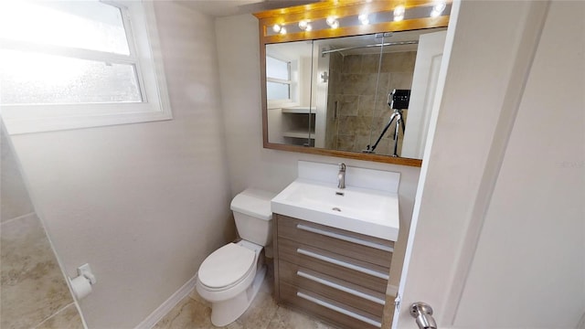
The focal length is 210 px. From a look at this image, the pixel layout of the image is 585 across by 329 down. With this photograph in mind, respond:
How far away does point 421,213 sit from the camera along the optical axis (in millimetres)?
461

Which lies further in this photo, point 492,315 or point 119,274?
point 119,274

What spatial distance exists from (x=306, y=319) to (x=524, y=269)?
4.56ft

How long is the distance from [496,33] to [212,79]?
5.41ft

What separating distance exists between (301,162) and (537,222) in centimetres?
129

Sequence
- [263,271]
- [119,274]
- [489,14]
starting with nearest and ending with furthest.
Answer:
[489,14] < [119,274] < [263,271]

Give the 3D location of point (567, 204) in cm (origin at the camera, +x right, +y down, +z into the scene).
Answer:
(48, 7, 38)

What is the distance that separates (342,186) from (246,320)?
44.6 inches

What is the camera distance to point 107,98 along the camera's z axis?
3.83 feet

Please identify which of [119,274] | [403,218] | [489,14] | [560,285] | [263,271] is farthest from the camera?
[263,271]

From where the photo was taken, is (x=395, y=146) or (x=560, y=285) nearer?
(x=560, y=285)

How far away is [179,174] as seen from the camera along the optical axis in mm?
1481

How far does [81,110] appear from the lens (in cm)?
101

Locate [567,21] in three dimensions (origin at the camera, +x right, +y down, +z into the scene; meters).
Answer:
(0.41, -0.21, 0.32)

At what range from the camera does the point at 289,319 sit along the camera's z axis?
1460 mm

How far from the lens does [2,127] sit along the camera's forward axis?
0.43 meters

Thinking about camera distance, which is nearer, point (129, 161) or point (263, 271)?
point (129, 161)

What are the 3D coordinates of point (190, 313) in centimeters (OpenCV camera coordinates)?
(-73, 107, 152)

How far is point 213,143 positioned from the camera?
171 cm

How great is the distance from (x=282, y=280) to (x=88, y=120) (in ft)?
4.60

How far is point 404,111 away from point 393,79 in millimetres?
205

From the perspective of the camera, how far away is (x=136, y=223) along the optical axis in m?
1.26

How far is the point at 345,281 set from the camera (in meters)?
1.22
